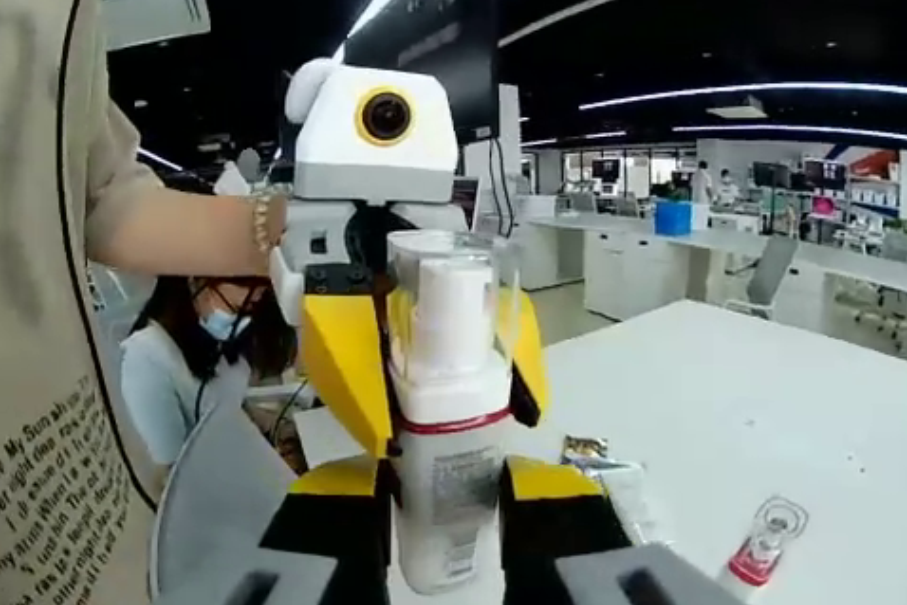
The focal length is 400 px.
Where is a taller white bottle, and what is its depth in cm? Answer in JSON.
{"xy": [450, 311], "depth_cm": 8.4}
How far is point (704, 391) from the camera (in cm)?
59.7
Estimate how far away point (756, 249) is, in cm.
203.7
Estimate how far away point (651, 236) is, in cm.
257.8
